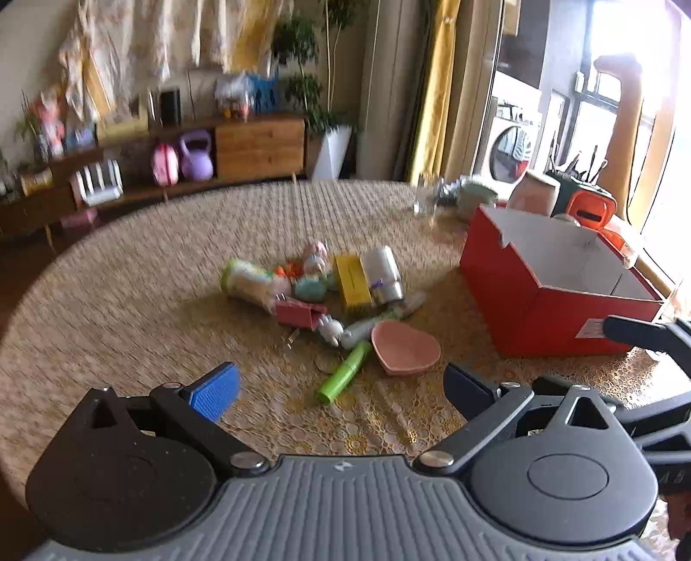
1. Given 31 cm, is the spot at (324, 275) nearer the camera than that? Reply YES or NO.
NO
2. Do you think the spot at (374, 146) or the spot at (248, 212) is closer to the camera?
the spot at (248, 212)
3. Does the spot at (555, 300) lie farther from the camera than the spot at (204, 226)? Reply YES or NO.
NO
